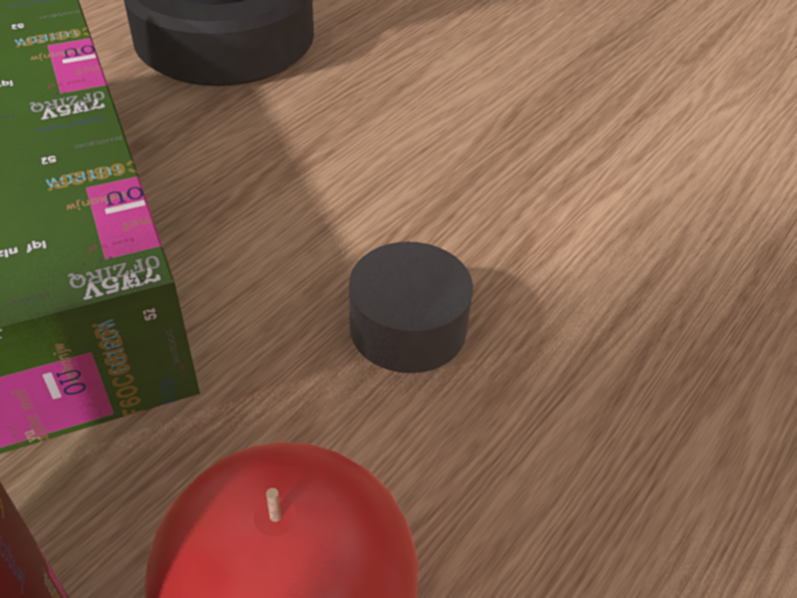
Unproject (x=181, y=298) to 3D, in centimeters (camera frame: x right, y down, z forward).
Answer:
(-8.3, 0.0, 31.9)

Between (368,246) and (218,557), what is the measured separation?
17.8 cm

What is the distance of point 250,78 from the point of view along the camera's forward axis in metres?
0.414

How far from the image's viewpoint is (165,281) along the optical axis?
24.7cm

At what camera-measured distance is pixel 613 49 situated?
0.456 metres

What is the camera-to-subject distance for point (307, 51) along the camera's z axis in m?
0.435

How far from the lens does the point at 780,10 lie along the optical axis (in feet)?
1.617

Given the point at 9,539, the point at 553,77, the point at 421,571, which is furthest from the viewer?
the point at 553,77

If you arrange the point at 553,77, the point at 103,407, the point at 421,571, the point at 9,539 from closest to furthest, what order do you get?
1. the point at 9,539
2. the point at 421,571
3. the point at 103,407
4. the point at 553,77

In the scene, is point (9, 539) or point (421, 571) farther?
point (421, 571)

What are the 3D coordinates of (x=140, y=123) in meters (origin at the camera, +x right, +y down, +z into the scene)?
(-0.121, -0.083, 0.394)

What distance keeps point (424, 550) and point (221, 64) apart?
261mm

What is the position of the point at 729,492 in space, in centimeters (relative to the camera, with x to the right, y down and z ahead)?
(10.7, 6.2, 26.9)

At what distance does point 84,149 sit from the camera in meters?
0.287

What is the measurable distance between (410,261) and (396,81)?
0.516ft

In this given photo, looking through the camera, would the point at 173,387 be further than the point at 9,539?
Yes

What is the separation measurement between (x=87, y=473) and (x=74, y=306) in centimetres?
6.0

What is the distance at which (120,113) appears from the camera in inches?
15.72

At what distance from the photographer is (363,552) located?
0.190 metres

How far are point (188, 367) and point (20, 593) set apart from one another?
0.409 ft

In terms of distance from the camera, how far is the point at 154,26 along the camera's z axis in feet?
1.303

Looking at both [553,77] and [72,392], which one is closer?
[72,392]

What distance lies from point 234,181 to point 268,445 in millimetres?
181
